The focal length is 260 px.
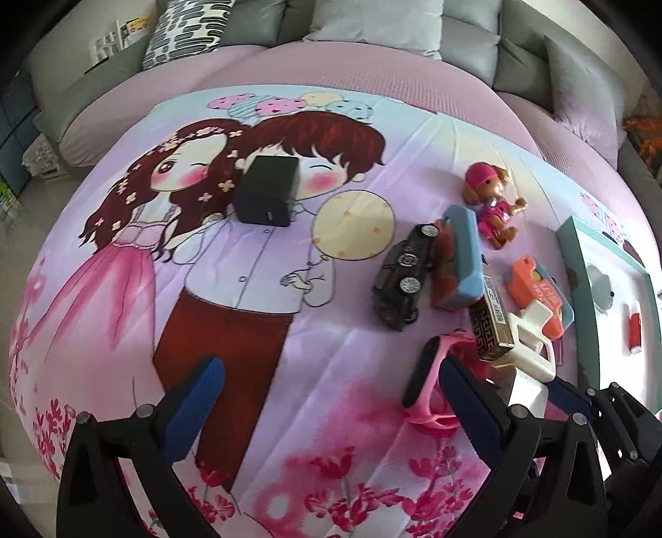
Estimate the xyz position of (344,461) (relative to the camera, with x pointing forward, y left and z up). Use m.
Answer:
(0.115, -0.008, -0.097)

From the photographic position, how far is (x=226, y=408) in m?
0.125

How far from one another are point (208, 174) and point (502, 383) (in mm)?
280

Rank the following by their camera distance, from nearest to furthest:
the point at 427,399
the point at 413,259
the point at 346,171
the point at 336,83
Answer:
the point at 427,399 → the point at 413,259 → the point at 346,171 → the point at 336,83

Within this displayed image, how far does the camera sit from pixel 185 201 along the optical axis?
185 millimetres

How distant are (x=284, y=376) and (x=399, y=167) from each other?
0.198m

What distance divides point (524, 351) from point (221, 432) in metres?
0.186

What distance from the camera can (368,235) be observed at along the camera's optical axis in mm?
180

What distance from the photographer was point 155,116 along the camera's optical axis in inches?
10.51

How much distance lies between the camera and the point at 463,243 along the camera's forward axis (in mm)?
140

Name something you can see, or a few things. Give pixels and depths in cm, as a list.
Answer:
- pink watch (425, 372): 12.7 cm

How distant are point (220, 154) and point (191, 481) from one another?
26.8cm

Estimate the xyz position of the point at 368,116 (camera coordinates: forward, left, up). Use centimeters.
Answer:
(25.1, -4.5, 20.0)

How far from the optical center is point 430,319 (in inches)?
6.09

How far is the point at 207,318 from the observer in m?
0.146

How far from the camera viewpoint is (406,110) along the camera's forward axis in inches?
10.70

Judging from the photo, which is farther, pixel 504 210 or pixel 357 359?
pixel 504 210

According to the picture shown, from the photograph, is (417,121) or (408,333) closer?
(408,333)
